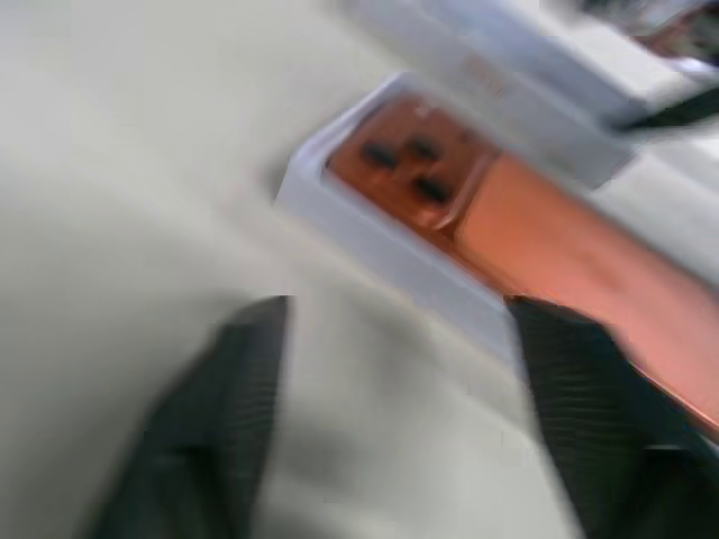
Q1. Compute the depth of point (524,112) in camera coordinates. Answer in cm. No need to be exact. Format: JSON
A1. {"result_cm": 26}

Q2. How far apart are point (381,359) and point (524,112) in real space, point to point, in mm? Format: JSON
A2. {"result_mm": 199}

